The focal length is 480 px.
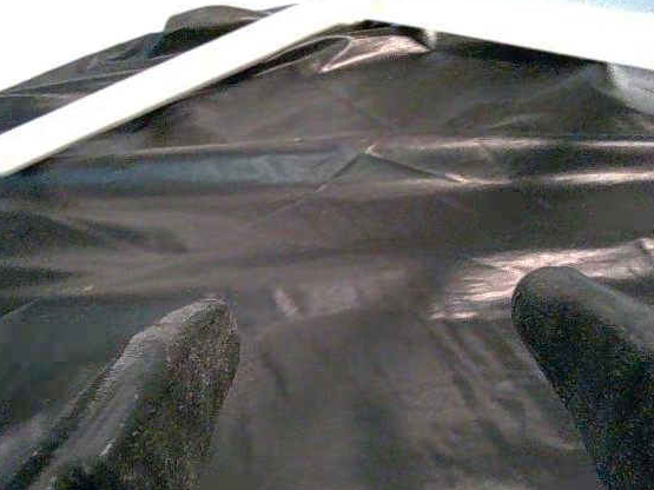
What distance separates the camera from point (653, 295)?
21.4cm

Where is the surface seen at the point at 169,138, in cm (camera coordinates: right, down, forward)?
(-11.9, -8.0, 36.3)

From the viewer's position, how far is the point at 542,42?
39.4 cm

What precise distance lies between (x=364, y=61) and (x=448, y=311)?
0.278m

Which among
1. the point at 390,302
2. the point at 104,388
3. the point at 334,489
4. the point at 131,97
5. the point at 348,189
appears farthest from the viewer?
the point at 131,97

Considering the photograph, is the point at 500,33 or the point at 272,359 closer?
the point at 272,359

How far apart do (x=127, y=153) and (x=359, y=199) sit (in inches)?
6.99

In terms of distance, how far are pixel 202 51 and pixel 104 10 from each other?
0.661 feet

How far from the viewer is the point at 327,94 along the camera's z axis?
1.259 feet

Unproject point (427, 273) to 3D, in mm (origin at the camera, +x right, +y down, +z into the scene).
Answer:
(50, 14, 237)

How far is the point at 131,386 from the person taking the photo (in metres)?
0.067

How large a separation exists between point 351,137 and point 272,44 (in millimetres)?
166

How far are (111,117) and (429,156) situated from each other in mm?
245

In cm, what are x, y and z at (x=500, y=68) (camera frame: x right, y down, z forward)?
(14.1, -14.3, 38.4)

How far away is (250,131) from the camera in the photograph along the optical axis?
13.89 inches

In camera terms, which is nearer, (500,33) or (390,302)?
(390,302)

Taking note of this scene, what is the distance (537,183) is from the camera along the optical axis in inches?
10.94

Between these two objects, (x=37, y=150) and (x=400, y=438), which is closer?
(x=400, y=438)

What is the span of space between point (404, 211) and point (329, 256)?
0.175 ft

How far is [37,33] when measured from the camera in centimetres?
51.0

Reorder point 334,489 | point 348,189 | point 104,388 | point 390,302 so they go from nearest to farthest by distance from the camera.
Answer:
point 104,388, point 334,489, point 390,302, point 348,189

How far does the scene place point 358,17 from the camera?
489mm

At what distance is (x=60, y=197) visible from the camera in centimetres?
32.0
